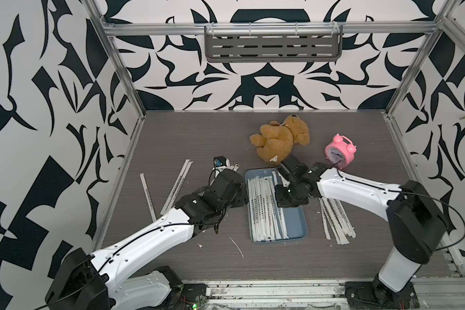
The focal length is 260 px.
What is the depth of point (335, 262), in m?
0.825
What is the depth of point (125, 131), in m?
1.150
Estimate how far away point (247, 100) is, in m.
1.231
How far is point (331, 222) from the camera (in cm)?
89.6
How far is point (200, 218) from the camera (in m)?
0.550
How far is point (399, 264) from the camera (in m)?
0.568
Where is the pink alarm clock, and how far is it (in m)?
(340, 153), 0.993 m
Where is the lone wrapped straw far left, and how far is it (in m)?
(143, 178), 1.002 m
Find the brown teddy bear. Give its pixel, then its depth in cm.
(275, 141), 97.6 cm
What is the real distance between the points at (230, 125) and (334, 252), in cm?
72.2
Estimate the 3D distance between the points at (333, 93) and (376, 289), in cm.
79.4
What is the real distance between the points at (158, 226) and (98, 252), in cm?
10.4
